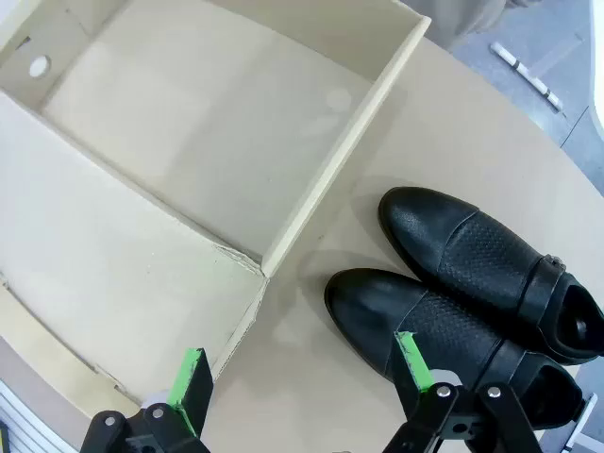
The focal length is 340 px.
[request] How far are the table located at (302,293) and the shoes located at (472,254) from each other?
[reply] 14.0 centimeters.
[request] Work out how far the spot at (490,52) is from the spot at (123,144).
[reply] 142.8 centimeters.
[request] Is the camera more than 10 centimeters away from the shoes located at (472,254)?
[reply] Yes.
[request] Would you say the table located at (302,293) is behind the spot at (546,272), depth-wise, from the camera's view?
[reply] Yes.
[request] What depth would a depth sensor at the camera report for the spot at (490,52)?
[reply] 110.1 centimeters.
[request] Taking depth into account, what's the distance between the spot at (546,272) and the spot at (324,299)?
[reply] 17.3 centimeters.
